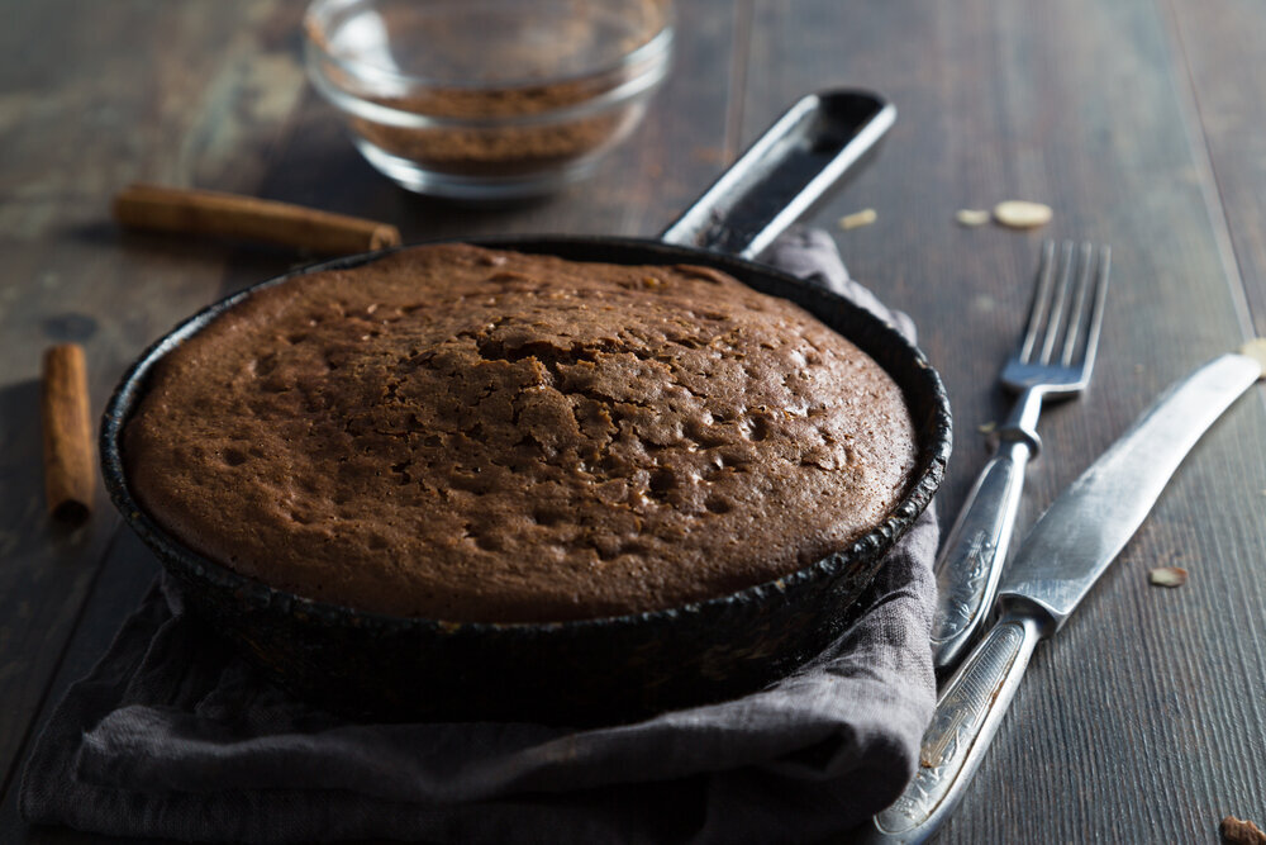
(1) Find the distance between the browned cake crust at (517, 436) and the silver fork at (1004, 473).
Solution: about 13.4 centimetres
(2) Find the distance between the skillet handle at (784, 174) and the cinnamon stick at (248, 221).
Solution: about 18.2 centimetres
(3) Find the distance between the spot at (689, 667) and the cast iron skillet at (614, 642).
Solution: about 2.0 centimetres
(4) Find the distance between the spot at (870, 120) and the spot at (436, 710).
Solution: about 25.4 centimetres
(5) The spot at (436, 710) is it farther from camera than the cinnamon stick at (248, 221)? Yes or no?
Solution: no
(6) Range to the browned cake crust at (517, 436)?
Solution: about 41.7 centimetres
